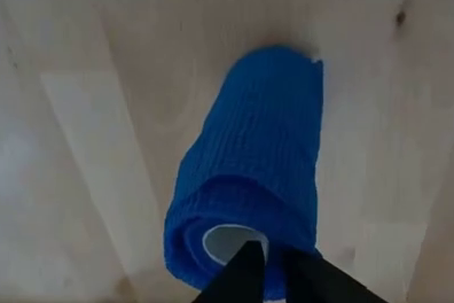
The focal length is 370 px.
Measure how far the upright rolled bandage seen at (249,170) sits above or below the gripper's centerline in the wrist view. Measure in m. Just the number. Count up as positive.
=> +0.026
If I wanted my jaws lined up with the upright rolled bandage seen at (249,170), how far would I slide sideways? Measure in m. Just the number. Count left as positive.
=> +0.007
